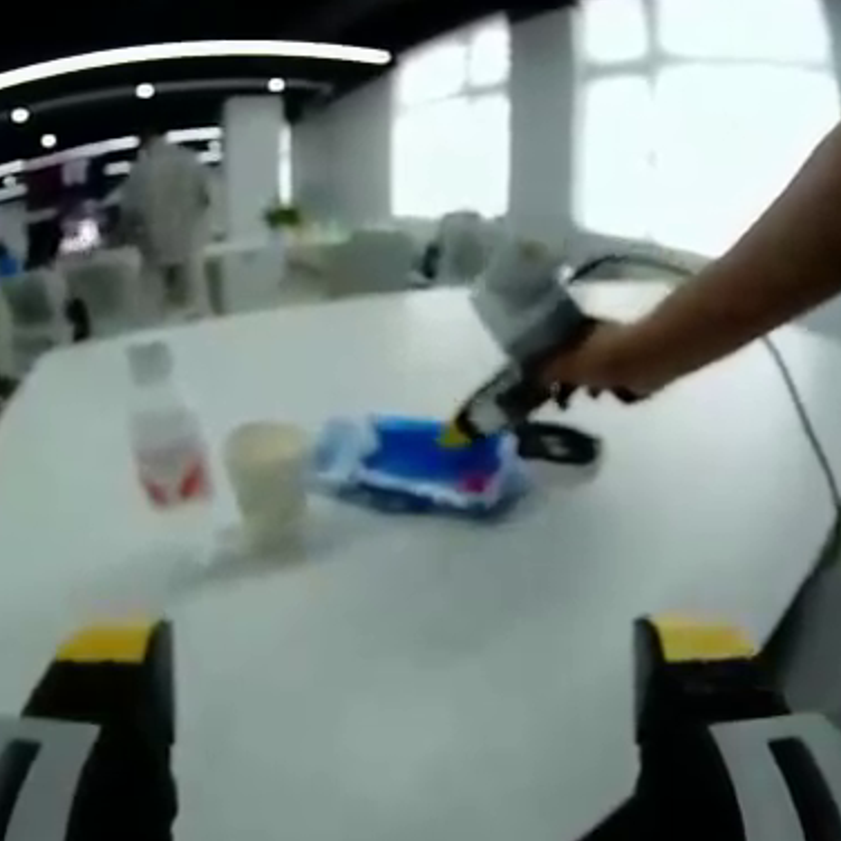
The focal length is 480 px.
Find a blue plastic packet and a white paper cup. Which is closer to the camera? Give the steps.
Blue plastic packet: at (381, 461), depth ≈ 44.9 cm
White paper cup: at (267, 455), depth ≈ 33.3 cm
Depths: 33.3 < 44.9
Closer: white paper cup
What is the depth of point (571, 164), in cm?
264.4
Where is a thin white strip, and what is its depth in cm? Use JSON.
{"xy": [202, 48], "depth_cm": 296.2}
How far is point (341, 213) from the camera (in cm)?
546.1
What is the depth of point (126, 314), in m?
1.903
